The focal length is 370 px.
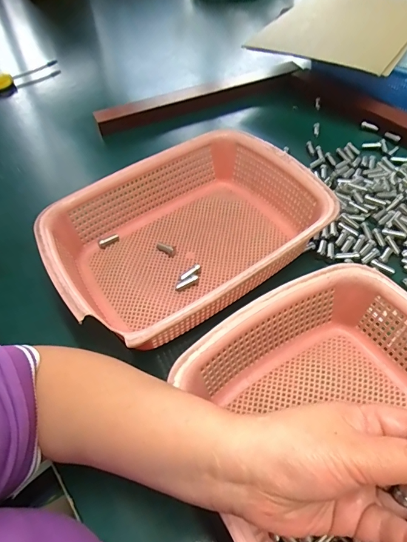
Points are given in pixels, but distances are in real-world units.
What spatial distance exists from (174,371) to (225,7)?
3.181 feet

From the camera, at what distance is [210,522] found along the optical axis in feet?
0.952

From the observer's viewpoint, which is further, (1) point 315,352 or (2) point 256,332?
(1) point 315,352

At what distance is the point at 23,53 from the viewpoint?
73.7cm

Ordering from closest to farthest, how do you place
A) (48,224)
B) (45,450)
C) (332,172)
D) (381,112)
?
(45,450) → (48,224) → (332,172) → (381,112)

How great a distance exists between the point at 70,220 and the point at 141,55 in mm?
842

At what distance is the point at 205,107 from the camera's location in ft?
2.165

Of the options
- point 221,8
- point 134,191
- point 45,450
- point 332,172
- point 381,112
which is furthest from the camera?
point 221,8

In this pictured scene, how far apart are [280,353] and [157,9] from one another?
97.3 cm

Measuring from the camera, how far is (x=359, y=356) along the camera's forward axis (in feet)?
1.168

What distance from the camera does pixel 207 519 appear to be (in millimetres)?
292

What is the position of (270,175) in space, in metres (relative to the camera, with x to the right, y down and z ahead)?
(0.084, -0.119, 0.461)

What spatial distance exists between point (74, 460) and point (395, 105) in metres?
0.653

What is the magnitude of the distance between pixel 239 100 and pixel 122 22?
48.9cm

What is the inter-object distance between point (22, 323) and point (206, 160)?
315 mm

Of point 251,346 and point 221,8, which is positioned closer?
point 251,346

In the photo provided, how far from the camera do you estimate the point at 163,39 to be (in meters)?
1.031

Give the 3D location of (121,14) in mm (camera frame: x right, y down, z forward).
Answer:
(-199, -624, 898)

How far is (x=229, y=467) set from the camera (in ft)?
0.636

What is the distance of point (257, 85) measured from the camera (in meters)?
0.646

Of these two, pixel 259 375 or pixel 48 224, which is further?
pixel 48 224

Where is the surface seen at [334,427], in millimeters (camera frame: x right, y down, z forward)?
(68, 82, 194)

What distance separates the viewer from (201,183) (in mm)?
512
